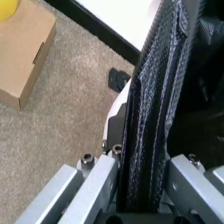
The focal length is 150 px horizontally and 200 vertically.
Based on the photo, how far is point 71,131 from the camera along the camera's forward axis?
1.243 feet

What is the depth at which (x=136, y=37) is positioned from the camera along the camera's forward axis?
0.467 m

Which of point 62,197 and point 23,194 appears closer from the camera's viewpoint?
point 62,197

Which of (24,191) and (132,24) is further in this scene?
(132,24)

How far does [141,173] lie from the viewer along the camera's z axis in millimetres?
80

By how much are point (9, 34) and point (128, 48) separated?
32.2 centimetres

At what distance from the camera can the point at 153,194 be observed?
0.081 m

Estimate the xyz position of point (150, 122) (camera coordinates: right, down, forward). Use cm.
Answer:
(1.9, 0.4, 7.6)

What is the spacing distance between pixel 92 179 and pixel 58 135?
31.2 centimetres

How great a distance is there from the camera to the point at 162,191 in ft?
0.271

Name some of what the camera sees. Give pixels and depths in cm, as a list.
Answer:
- garbage bag [154,117]: 7.7 cm

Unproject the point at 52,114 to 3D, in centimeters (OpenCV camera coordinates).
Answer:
(-14.3, 0.6, 36.9)

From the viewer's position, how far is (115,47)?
0.498m

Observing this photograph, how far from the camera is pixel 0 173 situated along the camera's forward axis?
29.4 centimetres

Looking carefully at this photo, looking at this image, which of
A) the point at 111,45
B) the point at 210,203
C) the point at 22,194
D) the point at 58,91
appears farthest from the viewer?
the point at 111,45

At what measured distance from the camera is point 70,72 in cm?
41.9

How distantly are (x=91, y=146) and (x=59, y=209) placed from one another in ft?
1.076
